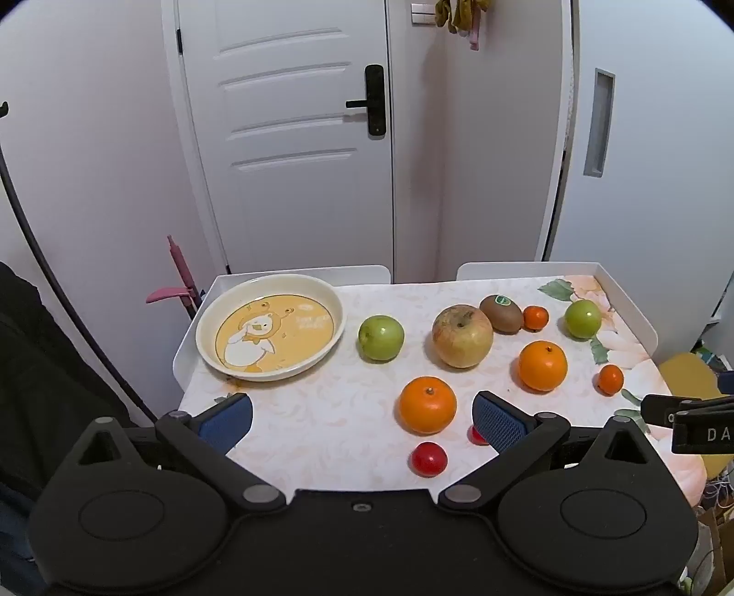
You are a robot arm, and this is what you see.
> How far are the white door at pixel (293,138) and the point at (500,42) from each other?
Approximately 33.3 inches
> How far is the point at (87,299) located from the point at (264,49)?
Approximately 39.7 inches
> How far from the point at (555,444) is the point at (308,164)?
Approximately 52.1 inches
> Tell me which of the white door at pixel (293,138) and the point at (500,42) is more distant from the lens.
The white door at pixel (293,138)
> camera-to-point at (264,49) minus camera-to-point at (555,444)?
Approximately 32.8 inches
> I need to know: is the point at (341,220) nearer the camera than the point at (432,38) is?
No
